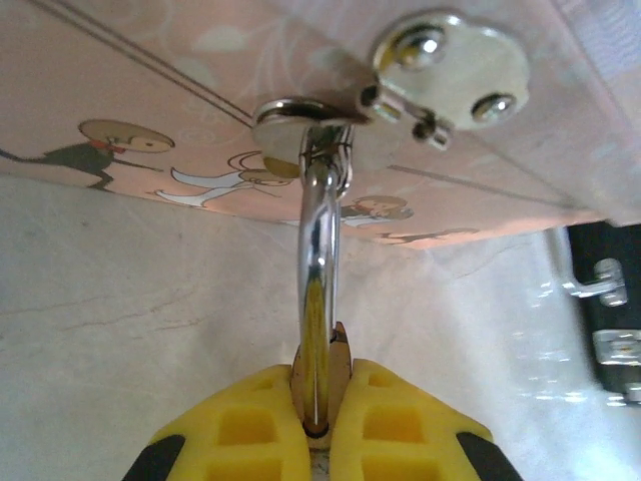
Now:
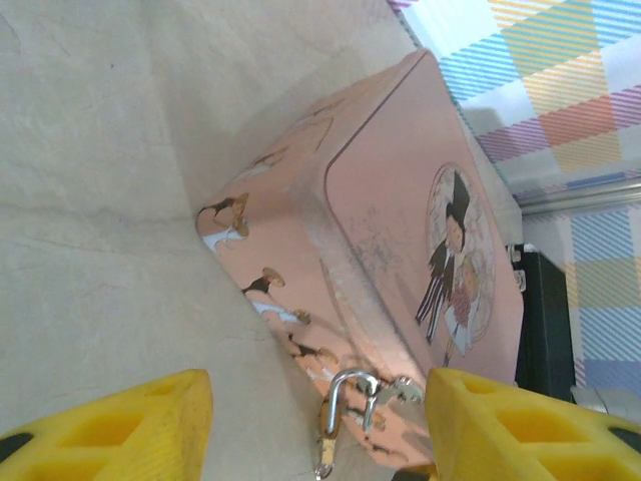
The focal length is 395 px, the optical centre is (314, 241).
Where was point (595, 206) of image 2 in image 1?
out of view
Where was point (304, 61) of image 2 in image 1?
out of view
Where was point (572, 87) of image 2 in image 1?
out of view
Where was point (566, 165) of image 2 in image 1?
out of view
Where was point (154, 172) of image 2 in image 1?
out of view
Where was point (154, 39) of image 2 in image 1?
out of view
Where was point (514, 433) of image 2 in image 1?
on the gripper
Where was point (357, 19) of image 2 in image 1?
out of view
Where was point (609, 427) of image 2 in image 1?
on the gripper
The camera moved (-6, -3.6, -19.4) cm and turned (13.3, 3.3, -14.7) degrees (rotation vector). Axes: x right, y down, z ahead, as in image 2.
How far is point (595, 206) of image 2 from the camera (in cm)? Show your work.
Match in image 1: out of view, so can't triangulate
Depth ~ 72.6 cm
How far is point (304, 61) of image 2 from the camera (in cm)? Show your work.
Match in image 1: out of view, so can't triangulate
Depth ~ 29.2 cm
